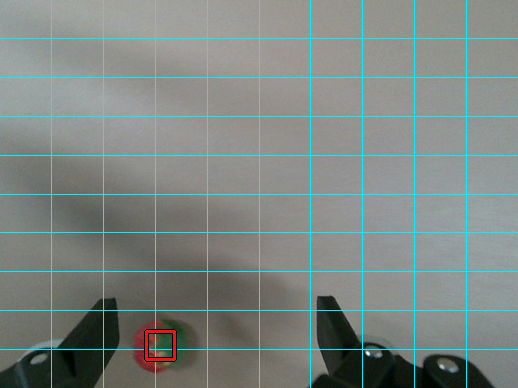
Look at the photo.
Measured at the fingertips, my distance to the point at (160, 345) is 3.1 inches.
